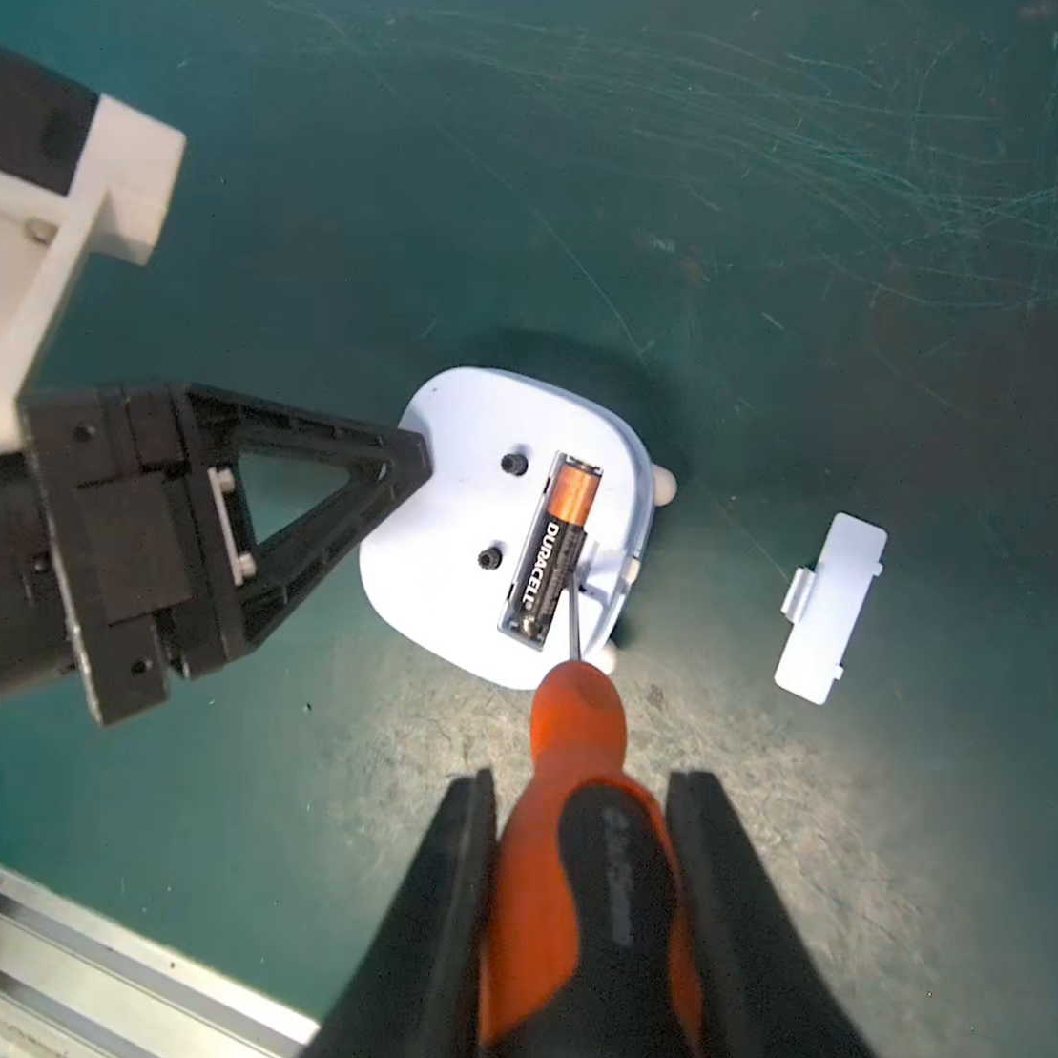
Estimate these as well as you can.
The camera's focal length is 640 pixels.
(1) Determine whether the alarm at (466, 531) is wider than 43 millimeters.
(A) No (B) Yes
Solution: B
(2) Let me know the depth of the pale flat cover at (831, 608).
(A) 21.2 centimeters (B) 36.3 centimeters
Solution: A
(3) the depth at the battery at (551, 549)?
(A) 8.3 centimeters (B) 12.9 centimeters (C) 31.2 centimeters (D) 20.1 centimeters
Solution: D
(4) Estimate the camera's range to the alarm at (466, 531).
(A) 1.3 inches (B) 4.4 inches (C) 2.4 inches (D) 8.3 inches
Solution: D
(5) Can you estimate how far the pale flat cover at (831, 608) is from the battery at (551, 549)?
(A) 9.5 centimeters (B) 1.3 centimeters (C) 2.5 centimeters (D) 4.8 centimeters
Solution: A
